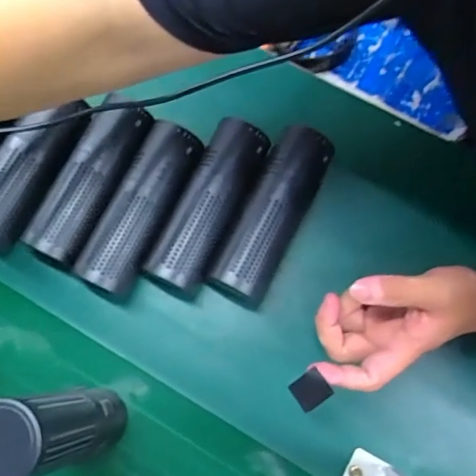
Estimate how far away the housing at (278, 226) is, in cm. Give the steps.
Endpoints: (314, 130), (230, 298)
Real size ≈ 17.2 cm
Size in the image = sqrt((314 - 230)^2 + (298 - 130)^2) = 188 px
Focal length ≈ 490 px
Distance = focal length * real size / size in the image = 490 * 17.2 / 188 = 44.8 cm
